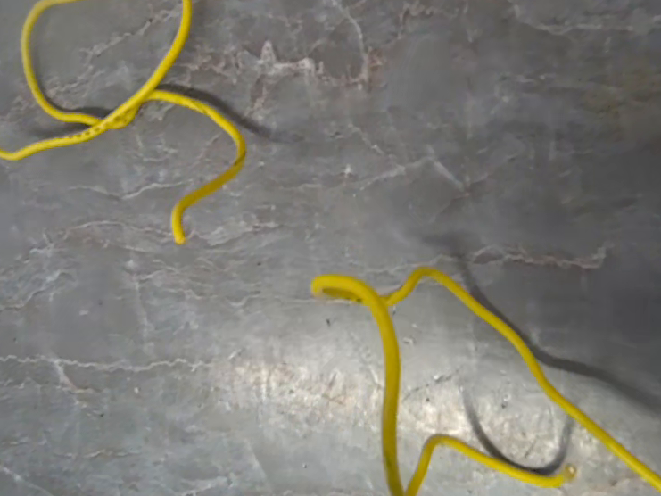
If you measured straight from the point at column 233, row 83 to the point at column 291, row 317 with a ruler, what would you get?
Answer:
~7.1 cm
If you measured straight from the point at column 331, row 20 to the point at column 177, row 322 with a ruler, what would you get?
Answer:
~10.6 cm
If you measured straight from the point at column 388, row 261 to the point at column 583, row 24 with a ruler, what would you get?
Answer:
~7.8 cm
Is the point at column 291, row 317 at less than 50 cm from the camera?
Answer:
yes
